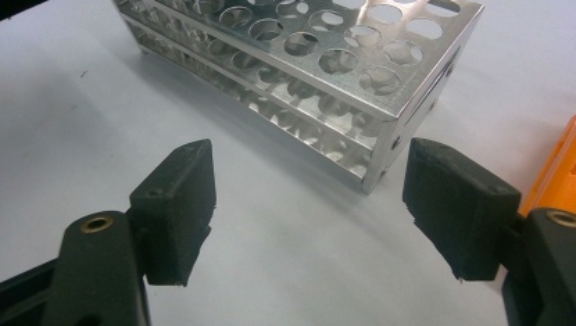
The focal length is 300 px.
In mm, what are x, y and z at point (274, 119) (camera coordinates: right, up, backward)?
(-9, 29, -206)

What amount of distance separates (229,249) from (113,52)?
0.229 m

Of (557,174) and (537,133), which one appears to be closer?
(557,174)

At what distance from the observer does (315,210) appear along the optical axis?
0.186 metres

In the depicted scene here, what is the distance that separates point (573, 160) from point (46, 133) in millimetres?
335

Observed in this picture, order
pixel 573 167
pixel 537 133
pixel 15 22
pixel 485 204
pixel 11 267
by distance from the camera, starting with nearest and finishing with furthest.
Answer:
1. pixel 485 204
2. pixel 573 167
3. pixel 11 267
4. pixel 537 133
5. pixel 15 22

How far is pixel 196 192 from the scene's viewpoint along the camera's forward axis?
85 millimetres

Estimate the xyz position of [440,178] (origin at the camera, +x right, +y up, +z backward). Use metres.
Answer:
(0.043, -0.004, -0.085)

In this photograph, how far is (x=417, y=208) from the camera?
0.097 meters

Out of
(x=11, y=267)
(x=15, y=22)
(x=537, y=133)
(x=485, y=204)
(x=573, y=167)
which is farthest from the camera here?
(x=15, y=22)

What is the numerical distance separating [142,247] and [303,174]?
13.6 centimetres

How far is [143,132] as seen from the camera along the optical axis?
0.228 metres

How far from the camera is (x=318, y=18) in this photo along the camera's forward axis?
166 millimetres

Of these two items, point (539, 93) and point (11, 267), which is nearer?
point (11, 267)

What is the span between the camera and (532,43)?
25.2cm

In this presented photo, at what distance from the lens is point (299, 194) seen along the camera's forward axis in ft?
0.630

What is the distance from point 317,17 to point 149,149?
147 mm

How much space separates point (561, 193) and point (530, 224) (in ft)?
0.305

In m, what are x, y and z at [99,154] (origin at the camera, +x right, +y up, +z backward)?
(-0.138, 0.006, -0.220)

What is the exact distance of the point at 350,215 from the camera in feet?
0.600

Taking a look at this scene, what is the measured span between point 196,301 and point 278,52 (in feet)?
0.458

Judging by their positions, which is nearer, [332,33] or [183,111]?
[332,33]

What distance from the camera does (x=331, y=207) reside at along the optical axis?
0.186 meters
